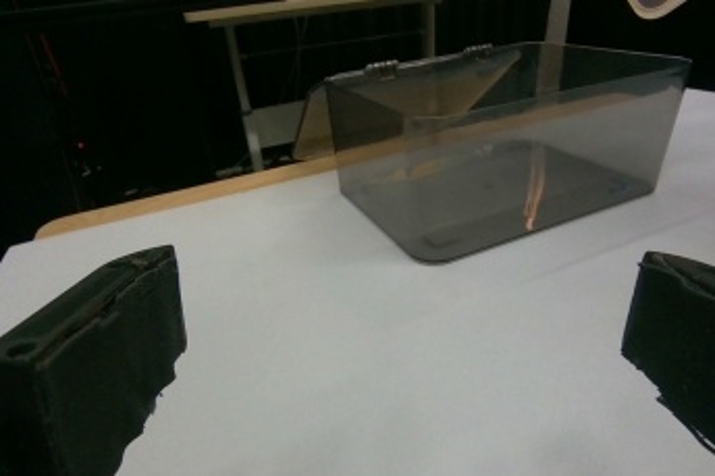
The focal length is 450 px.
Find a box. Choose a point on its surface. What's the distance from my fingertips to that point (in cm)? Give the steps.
Where the fingertips would meet: at (400, 279), depth: about 11.4 cm
Box: at (497, 140), depth: about 27.4 cm
Forward = object depth - fingertip depth = 27.4 - 11.4 = 16.0 cm
Right of the fingertips: about 7.3 cm
Down from the fingertips: about -7.4 cm
Distance = sqrt(forward^2 + right^2 + down^2) = sqrt(16.0^2 + 7.3^2 + (-7.4)^2) = 19.1 cm
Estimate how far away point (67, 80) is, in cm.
149.0
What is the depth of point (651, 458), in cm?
17.6
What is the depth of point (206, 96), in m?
1.66
